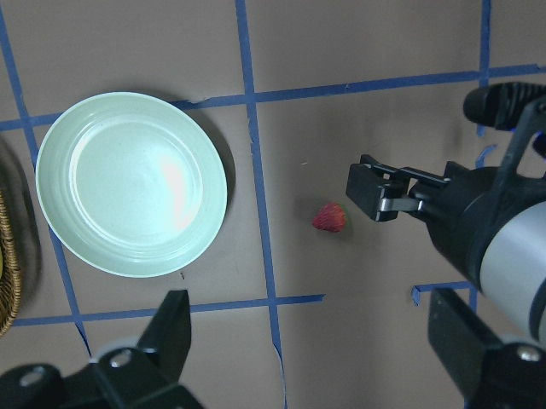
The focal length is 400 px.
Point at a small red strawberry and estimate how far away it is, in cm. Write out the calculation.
Location: (330, 219)
Endpoints: (318, 214), (347, 220)
Apparent span = sqrt((347 - 318)**2 + (220 - 214)**2) = 30 px
Actual span ~ 3.3 cm
Depth = focal length * actual span / apparent span = 400 * 3.3 / 30 = 44.0 cm
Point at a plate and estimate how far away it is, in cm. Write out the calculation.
Location: (131, 176)
Endpoints: (61, 115), (200, 254)
Apparent span = sqrt((200 - 61)**2 + (254 - 115)**2) = 197 px
Actual span ~ 19.5 cm
Depth = focal length * actual span / apparent span = 400 * 19.5 / 197 = 39.6 cm
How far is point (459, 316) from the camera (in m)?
0.121
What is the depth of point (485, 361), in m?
0.106
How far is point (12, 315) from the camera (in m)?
0.435
